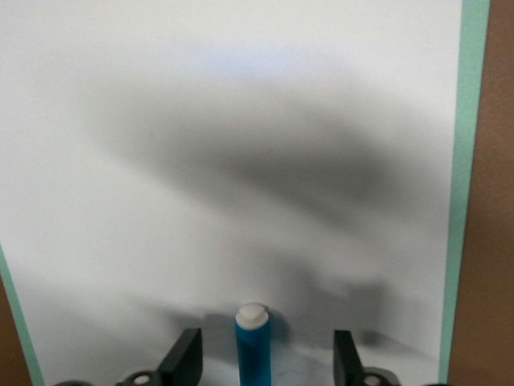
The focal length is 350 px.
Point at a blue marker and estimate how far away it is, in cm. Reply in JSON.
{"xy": [255, 383], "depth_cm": 16.3}
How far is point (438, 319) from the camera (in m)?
0.165
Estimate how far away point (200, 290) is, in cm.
16.9
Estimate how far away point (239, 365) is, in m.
0.164
